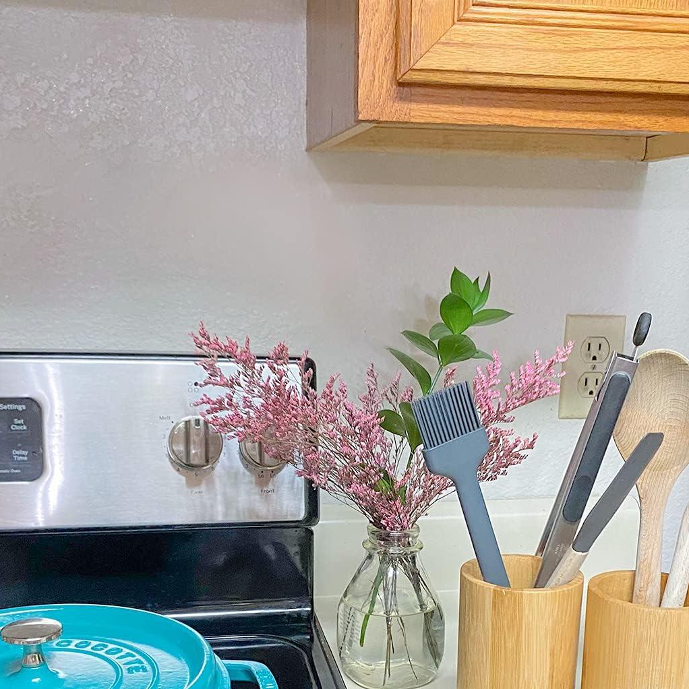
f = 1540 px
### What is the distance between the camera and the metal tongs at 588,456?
Approx. 45.8 in

